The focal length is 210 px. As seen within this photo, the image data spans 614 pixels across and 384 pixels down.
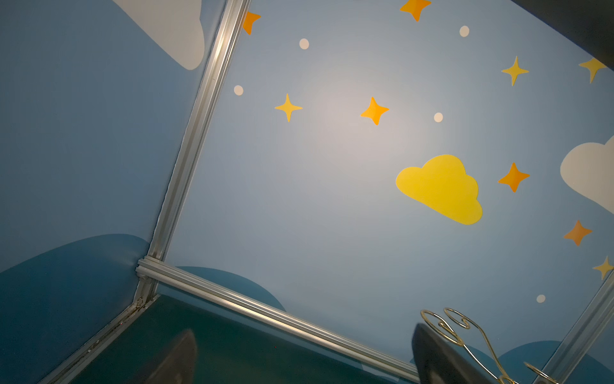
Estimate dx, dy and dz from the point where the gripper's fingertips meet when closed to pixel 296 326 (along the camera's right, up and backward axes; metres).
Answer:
(-0.014, -0.217, -0.457)

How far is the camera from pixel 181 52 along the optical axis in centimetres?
39.5

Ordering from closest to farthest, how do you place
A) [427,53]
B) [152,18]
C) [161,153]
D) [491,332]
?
[152,18]
[161,153]
[427,53]
[491,332]

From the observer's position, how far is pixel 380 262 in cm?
57.8

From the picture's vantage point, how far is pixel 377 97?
0.493 meters

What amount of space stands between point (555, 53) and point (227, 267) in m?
0.905

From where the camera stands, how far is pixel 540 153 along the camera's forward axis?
53.5 centimetres

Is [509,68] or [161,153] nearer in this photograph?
[161,153]

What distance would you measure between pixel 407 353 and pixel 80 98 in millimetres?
870

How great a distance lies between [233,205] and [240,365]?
1.077 ft

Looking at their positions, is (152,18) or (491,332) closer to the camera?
(152,18)

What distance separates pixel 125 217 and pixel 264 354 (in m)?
0.405

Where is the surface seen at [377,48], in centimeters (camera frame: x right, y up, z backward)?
(16.6, 33.7, -47.2)

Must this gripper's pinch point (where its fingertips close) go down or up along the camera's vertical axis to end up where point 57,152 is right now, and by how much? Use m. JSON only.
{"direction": "up", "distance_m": 0.122}

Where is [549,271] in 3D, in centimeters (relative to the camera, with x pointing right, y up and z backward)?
(69.2, -14.8, -60.2)

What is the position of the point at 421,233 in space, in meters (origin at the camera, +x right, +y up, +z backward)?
(0.314, -0.049, -0.566)

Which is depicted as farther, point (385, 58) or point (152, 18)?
point (385, 58)

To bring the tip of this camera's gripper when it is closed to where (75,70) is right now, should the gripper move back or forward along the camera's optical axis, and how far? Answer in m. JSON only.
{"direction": "forward", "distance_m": 0.155}

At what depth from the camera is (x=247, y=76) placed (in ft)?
1.566

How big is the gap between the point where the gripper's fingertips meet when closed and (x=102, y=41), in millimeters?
385

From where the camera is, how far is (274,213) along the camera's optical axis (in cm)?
54.0

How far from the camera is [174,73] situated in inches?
15.83

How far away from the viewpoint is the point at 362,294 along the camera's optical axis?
595 mm

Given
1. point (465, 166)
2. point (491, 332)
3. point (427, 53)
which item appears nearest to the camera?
point (427, 53)

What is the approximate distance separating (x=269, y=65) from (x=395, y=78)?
11.15 inches

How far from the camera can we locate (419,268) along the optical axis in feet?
1.924

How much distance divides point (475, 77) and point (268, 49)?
472 mm
